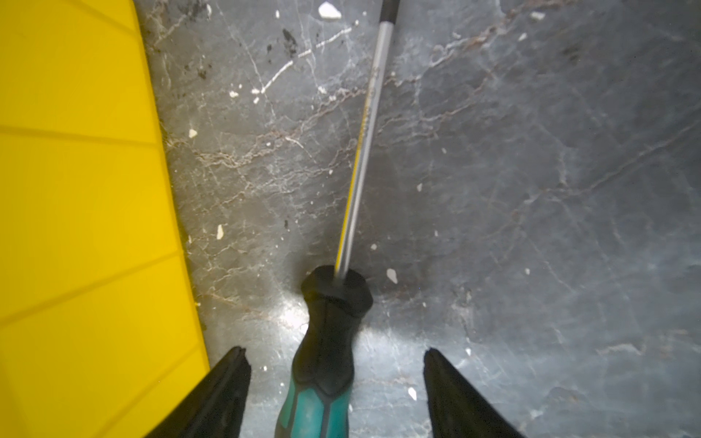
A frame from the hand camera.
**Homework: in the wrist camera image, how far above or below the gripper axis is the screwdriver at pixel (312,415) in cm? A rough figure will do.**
2 down

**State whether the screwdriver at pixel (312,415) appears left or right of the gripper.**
left

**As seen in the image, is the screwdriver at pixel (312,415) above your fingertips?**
no

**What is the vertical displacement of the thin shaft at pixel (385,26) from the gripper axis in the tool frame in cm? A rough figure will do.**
11 up

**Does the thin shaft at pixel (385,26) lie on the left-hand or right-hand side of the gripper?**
right

